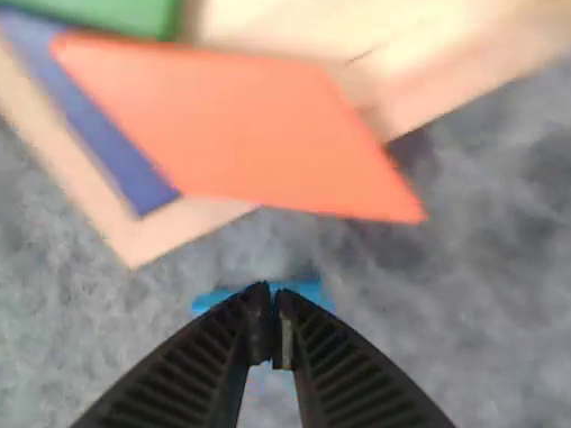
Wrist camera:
Checking: how far is pixel 471,164 from my camera right now (inches)? Answer in JSON.
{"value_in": 4.5}

How far does the camera sit from the wooden tray at pixel 133,238 (inches)? Answer in JSON.
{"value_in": 4.7}

How much distance separates the camera from pixel 90,43 (inches)? Answer in JSON.
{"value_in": 3.7}

I'd like the distance from the camera to pixel 103,139. [inches] Answer in JSON.
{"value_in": 4.3}

Depth reading at pixel 32,18 (inches)? Answer in JSON.
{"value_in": 3.9}

